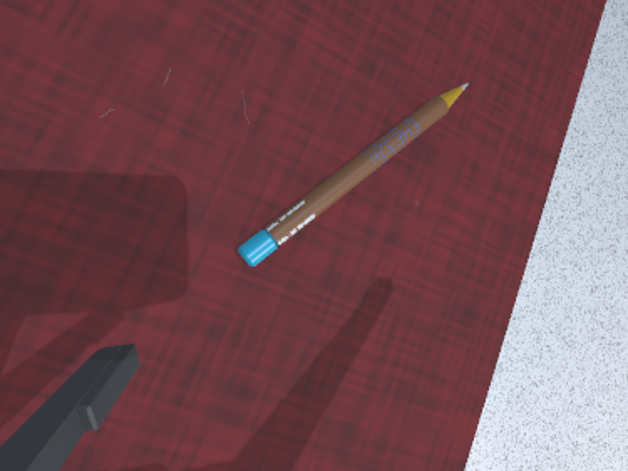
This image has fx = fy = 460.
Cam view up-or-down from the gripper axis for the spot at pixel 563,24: Up.
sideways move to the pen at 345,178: 1.2 cm to the left.
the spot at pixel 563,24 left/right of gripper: Right.
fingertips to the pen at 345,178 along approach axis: 9.1 cm.
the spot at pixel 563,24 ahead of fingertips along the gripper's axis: 17.5 cm.
